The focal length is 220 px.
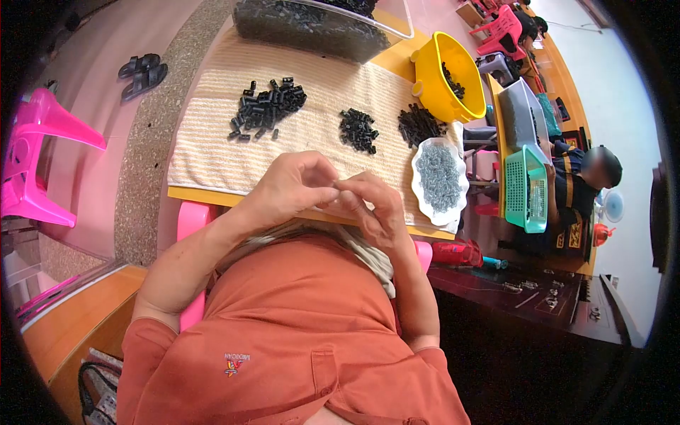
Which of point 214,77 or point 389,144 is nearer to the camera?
point 214,77

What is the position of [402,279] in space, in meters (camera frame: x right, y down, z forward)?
(0.108, 0.101, 0.329)

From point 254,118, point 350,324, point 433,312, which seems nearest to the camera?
point 350,324

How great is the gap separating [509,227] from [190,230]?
6.961ft

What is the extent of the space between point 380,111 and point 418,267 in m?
0.293

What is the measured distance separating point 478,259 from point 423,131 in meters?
0.919

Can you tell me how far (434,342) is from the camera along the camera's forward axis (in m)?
0.335

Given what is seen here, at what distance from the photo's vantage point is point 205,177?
11.00 inches

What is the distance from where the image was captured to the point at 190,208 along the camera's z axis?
10.92 inches

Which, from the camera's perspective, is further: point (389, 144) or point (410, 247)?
point (389, 144)

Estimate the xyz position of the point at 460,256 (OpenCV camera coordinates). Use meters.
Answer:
(0.624, 0.203, 0.946)

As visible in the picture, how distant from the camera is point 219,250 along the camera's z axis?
0.241m

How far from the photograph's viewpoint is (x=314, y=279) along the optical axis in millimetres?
268

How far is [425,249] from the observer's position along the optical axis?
0.447m

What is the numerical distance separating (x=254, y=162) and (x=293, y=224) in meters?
0.131

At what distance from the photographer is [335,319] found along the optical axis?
9.80 inches

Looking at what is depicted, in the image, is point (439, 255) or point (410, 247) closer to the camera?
point (410, 247)

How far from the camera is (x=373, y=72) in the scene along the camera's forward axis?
0.372 meters

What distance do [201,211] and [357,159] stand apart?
0.270 metres

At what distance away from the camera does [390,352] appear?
0.760 feet

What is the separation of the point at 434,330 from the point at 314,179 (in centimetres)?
36.6

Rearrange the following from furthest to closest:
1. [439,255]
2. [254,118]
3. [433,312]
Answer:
[439,255] > [433,312] > [254,118]

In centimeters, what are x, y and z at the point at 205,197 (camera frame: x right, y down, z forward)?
(-19.1, -2.8, 28.2)
